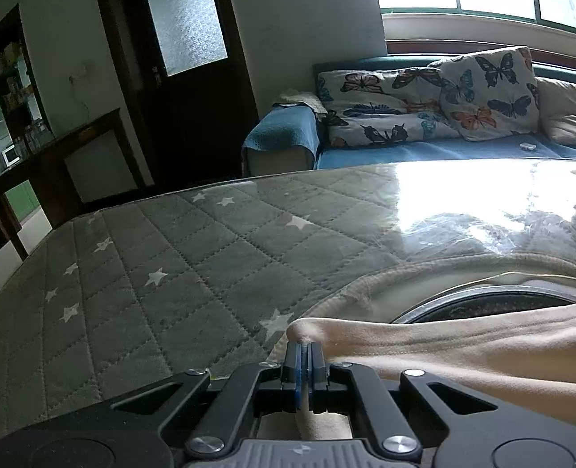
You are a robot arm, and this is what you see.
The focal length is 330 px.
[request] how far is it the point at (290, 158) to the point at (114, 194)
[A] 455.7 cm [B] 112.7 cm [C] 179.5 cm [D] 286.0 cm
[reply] [C]
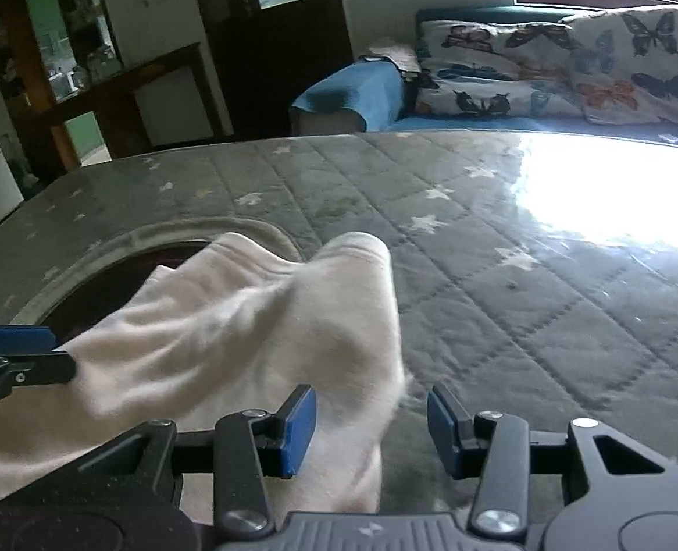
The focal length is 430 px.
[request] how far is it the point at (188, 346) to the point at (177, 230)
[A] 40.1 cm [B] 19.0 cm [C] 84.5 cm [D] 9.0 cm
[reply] [B]
